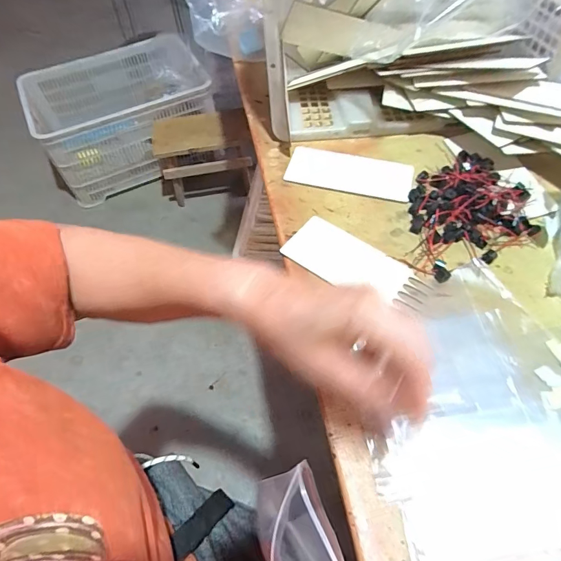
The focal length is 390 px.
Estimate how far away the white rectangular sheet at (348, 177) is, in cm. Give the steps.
Endpoints: (287, 164), (412, 186)
Physical span ≈ 15.4 cm
Span in pixels = sqrt((412 - 287)^2 + (186 - 164)^2) = 127 px
Depth = focal length * physical span / span in pixels = 390 * 15.4 / 127 = 47.3 cm
